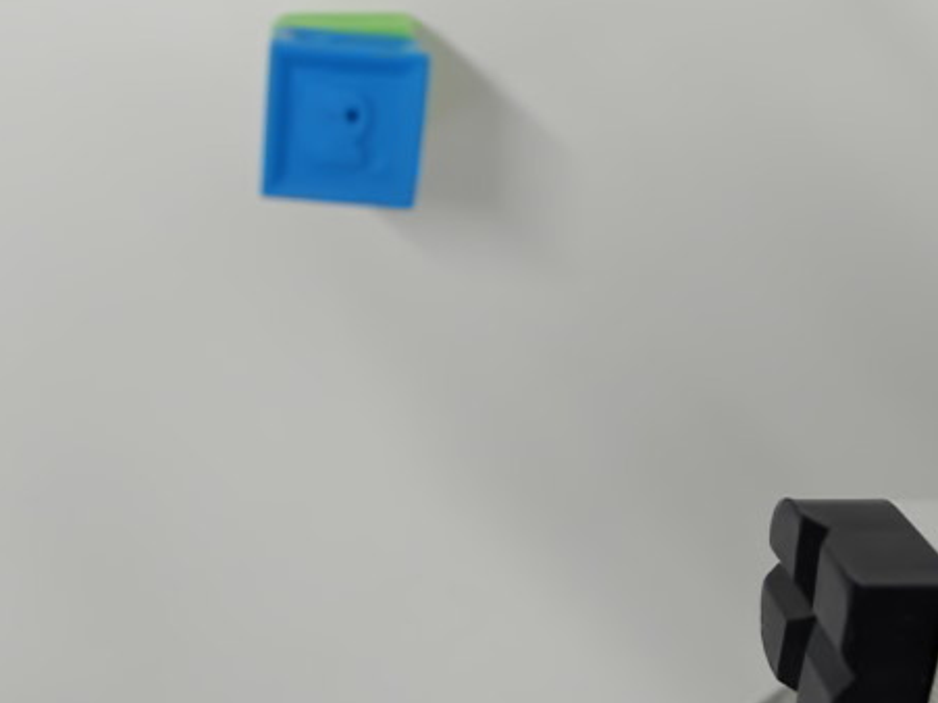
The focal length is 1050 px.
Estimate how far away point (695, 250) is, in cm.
47.6
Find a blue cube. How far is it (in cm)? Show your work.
Location: (348, 90)
Opposite edges: (269, 102), (422, 116)
Size in the image = sqrt((422 - 269)^2 + (116 - 102)^2) = 154 px
Actual size ≈ 5.2 cm
Depth = focal length * actual size / size in the image = 1050 * 5.2 / 154 = 35.5 cm
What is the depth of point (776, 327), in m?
0.488
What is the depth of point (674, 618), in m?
0.532
